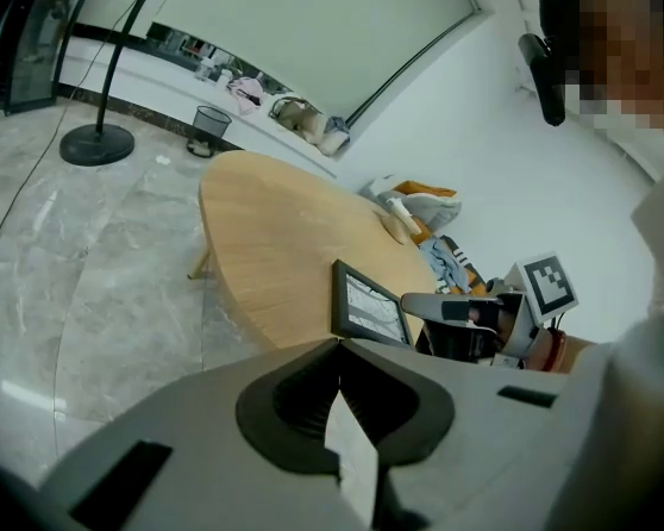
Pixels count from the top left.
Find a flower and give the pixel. not in view
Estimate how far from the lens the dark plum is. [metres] not found
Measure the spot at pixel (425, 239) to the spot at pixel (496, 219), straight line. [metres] 0.75m
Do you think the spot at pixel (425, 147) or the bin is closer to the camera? the bin
